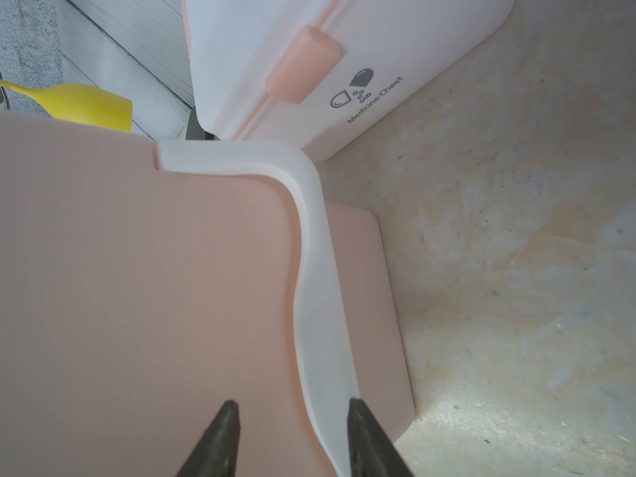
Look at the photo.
Input: What's the camera's distance to the spot at (127, 208)? Tell me briefly.
Output: That's 9.5 centimeters.
Input: Compute the depth of the spot at (600, 97) in camera coordinates. Tell me briefly.
Output: Close to 17.5 centimeters.
Input: Tell me if the spot at (558, 103) is beyond 8.4 centimeters from the camera.
Output: Yes
Input: Depth reading at the spot at (555, 232)? Tell me briefly.
Output: Somewhere near 18.8 centimeters.
Input: Could you figure out which of the spot at (286, 318) and the spot at (85, 253) is farther away? Tell me briefly.
Output: The spot at (286, 318), by depth.
Input: distance the spot at (555, 232) and the spot at (271, 318)
Tell me briefly.
Output: Roughly 19.0 centimeters in a straight line.
Input: Estimate how far from the lens the spot at (271, 318) is. Tell me briefly.
Output: 12.4 centimeters, roughly.
